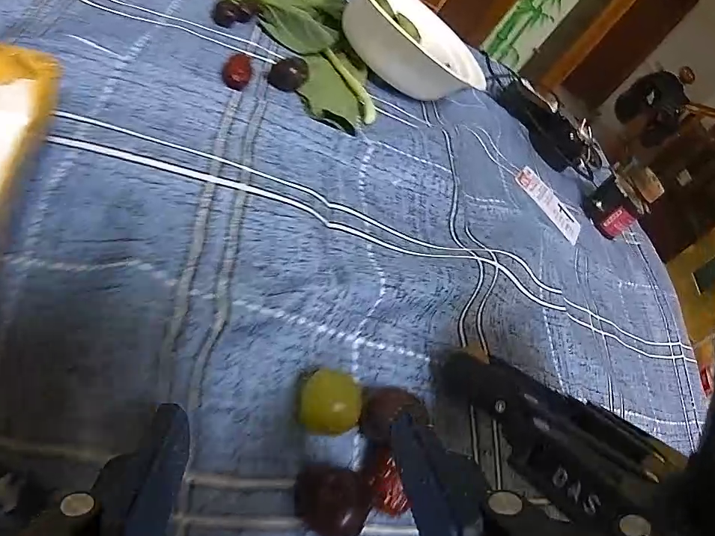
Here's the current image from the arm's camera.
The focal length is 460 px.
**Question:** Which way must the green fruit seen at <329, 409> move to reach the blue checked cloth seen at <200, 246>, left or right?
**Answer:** left

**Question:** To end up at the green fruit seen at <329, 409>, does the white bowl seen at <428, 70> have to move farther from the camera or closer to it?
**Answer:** closer

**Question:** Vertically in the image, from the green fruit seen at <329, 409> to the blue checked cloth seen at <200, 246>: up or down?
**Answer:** up

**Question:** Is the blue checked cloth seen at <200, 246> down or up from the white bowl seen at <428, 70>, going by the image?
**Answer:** down

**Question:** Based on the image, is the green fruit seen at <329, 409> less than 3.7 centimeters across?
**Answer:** yes

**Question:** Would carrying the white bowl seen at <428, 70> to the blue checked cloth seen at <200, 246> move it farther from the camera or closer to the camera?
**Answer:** closer

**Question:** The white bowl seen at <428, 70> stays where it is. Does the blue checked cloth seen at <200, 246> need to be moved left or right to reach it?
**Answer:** right

